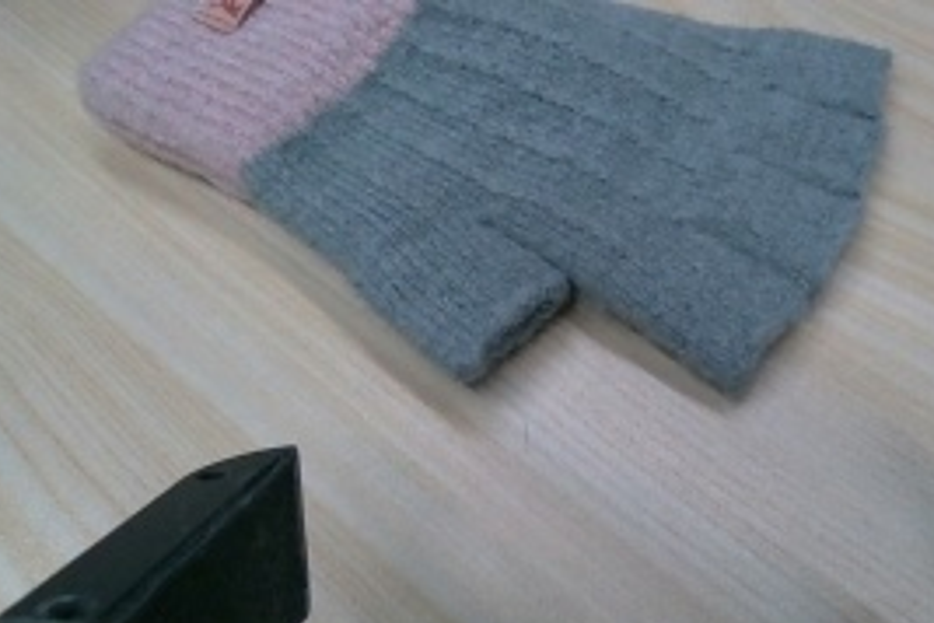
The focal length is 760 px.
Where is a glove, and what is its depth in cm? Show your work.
Pixel: (508, 148)
Edges: (204, 177), (861, 203)
Apparent size = √((861 − 204)² + (203 − 177)²) = 658 px
Real size ≈ 13.6 cm
Distance = focal length × real size / apparent size = 760 × 13.6 / 658 = 15.7 cm
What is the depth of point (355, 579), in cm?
12.3
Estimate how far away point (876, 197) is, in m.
0.156
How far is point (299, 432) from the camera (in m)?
0.136
